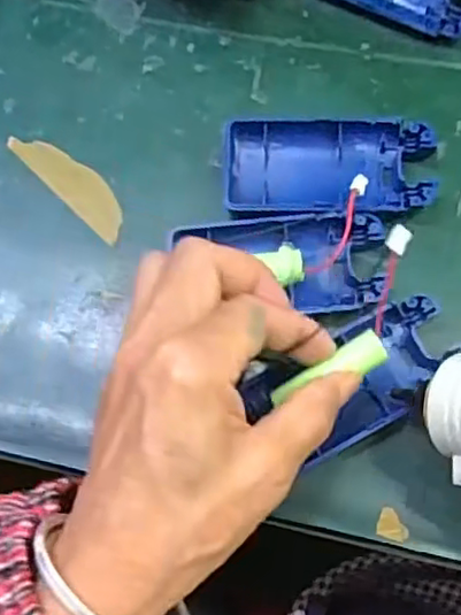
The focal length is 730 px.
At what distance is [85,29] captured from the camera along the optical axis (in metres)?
0.378

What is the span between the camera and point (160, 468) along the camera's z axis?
22.1 centimetres

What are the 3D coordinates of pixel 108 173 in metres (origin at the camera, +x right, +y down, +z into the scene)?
(-0.056, -0.061, 0.355)

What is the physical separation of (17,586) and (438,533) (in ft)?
0.556

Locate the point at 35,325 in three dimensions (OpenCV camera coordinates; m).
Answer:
(-0.087, 0.009, 0.337)

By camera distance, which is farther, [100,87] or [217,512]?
[100,87]

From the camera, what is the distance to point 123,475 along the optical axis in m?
0.226

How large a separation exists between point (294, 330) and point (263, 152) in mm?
111

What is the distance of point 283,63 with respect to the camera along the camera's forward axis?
366 mm

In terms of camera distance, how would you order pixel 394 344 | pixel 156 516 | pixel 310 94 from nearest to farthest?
pixel 156 516 → pixel 394 344 → pixel 310 94

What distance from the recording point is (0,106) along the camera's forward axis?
36.9 centimetres

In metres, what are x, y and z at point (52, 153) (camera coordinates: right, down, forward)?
(-0.083, -0.071, 0.361)

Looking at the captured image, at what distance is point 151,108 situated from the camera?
36.2 cm

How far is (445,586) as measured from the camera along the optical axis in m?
0.536

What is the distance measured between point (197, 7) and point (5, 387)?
207mm

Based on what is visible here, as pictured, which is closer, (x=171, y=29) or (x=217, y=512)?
(x=217, y=512)

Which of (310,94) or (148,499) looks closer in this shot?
(148,499)

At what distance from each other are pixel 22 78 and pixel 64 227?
0.078 meters

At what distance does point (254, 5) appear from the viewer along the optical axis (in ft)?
1.235

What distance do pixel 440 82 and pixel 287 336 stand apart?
0.166m

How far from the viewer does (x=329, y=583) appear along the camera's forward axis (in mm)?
515

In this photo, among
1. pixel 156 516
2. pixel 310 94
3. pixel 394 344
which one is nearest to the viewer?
pixel 156 516

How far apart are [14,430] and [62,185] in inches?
4.54
